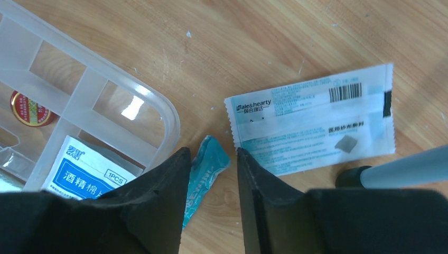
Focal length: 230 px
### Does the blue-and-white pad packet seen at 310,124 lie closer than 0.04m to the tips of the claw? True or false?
false

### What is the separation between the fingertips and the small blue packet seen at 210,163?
Distance is 0.007m.

